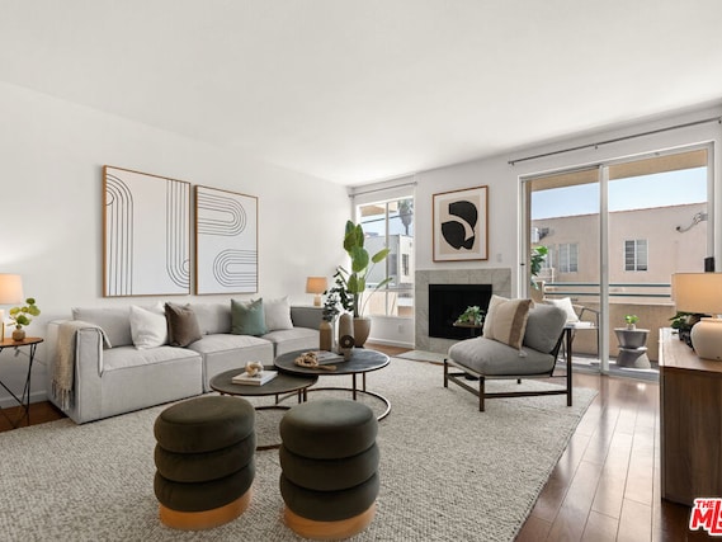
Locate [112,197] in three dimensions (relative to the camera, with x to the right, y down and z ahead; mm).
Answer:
(-2391, -707, 3582)

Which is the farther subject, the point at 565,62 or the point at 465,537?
the point at 565,62

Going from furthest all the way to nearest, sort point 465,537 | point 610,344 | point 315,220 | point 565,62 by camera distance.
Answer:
point 315,220 > point 610,344 > point 565,62 > point 465,537

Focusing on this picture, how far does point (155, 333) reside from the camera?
3340 mm

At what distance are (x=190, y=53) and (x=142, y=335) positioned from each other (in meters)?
2.31

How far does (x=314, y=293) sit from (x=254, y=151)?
210 cm

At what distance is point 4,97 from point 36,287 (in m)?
1.56

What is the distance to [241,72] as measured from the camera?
2918mm

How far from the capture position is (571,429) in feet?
8.71

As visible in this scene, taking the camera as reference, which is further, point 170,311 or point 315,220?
point 315,220

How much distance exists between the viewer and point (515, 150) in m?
4.84

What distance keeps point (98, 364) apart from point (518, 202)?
15.4ft

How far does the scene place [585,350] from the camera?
4.98m

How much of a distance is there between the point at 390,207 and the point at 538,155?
233 cm

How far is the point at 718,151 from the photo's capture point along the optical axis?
3.71 metres

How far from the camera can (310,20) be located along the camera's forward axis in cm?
235

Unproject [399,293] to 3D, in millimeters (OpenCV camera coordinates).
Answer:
(599, 364, 6172)

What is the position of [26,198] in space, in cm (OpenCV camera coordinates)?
(-282, -61, 311)

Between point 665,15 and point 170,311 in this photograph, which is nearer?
point 665,15

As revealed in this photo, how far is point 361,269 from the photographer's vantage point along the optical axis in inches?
199

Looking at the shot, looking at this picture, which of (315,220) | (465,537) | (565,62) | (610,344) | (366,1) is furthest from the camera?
(315,220)

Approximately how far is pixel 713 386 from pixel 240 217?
4.44 meters

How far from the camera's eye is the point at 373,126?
4.02 metres
